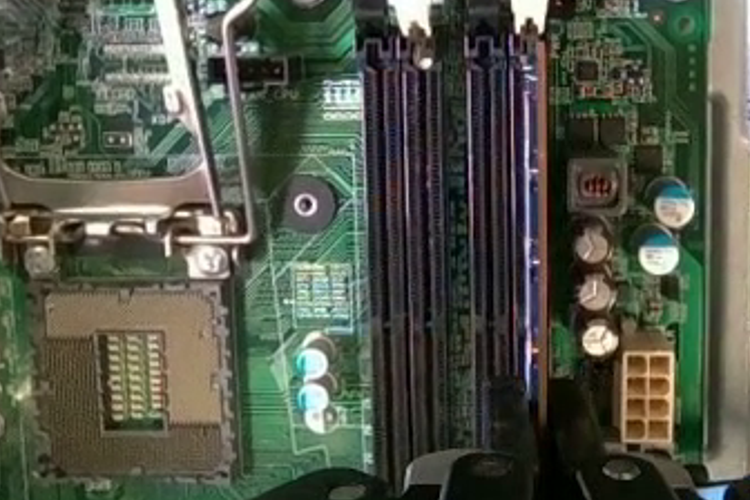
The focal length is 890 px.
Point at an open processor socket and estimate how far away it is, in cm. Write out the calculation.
Pixel: (128, 367)
Edge pixels: (43, 384), (228, 381)
Apparent span = sqrt((228 - 43)^2 + (384 - 381)^2) = 185 px
Actual span ≈ 3.9 cm
Distance = focal length * actual span / apparent span = 890 * 3.9 / 185 = 18.8 cm
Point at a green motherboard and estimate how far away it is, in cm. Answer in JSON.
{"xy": [643, 101], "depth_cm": 17.5}
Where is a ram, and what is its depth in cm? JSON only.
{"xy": [536, 235], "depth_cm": 15.9}
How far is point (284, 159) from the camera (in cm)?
17.8
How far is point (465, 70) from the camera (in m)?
0.170
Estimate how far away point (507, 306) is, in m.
0.173
